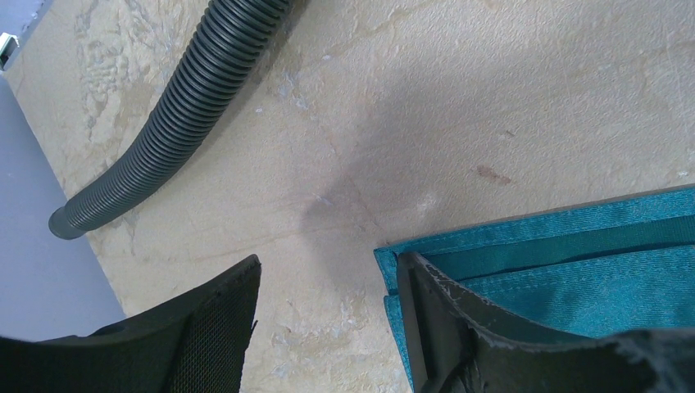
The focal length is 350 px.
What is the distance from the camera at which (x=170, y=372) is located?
7.3 centimetres

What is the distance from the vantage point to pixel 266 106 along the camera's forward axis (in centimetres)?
16.3

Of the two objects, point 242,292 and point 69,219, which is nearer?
point 242,292

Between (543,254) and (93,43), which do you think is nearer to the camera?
(543,254)

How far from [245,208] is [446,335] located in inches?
5.00

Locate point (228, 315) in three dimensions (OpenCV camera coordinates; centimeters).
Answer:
(-3.8, 3.5, 10.6)

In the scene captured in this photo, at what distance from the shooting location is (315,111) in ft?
0.50

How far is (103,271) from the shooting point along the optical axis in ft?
0.87

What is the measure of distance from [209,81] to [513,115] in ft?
0.39

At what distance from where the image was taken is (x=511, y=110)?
121mm

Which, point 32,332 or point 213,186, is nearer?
point 213,186

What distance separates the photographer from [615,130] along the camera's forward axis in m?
0.11

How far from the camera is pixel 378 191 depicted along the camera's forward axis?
0.15 m

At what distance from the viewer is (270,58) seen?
0.16 meters

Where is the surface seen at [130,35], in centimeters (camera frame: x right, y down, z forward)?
(-12.0, -8.9, 18.9)

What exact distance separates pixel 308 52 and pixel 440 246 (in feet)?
0.32

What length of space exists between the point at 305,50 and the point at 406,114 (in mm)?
52
